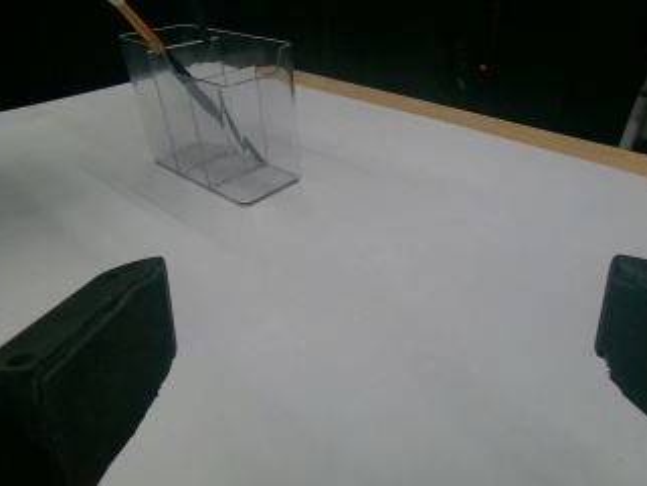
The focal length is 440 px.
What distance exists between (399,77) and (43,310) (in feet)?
5.18

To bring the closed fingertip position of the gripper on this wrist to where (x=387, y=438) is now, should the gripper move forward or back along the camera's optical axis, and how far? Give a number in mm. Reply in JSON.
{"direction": "forward", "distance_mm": 60}

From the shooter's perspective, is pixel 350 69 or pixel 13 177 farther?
pixel 350 69

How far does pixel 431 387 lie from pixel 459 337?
0.04 meters

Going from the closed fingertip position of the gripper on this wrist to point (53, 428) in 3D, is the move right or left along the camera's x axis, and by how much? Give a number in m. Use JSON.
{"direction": "left", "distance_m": 0.048}

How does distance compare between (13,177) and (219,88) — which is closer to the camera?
(219,88)

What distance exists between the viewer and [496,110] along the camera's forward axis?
72.60 inches

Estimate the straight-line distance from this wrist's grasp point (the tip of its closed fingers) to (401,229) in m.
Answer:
0.18

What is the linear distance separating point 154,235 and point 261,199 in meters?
0.08

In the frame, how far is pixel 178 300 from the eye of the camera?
243mm

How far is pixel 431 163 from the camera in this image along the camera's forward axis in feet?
1.21

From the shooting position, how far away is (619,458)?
6.28 inches

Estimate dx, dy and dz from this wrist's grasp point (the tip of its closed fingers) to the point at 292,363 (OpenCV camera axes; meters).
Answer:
(-0.029, 0.049, 0.093)

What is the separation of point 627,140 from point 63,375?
174.9cm

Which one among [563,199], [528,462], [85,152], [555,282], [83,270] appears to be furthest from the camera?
[85,152]

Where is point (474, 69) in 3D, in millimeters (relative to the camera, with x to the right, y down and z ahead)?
(650, -745, 1858)

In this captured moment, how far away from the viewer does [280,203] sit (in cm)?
32.3

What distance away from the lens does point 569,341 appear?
8.14 inches

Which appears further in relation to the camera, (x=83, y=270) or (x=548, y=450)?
(x=83, y=270)

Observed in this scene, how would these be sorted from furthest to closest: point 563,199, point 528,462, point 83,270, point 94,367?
point 563,199, point 83,270, point 528,462, point 94,367

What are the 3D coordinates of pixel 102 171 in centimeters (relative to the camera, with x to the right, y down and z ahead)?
(-18.4, -6.0, 37.5)

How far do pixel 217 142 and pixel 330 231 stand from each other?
0.10 meters

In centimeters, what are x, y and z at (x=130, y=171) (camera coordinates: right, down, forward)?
(-16.0, -6.0, 37.4)

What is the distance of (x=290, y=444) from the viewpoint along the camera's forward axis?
17.2cm

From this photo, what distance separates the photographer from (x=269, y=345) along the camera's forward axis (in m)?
0.21

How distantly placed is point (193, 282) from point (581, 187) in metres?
0.29

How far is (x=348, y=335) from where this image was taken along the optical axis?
21.8 centimetres
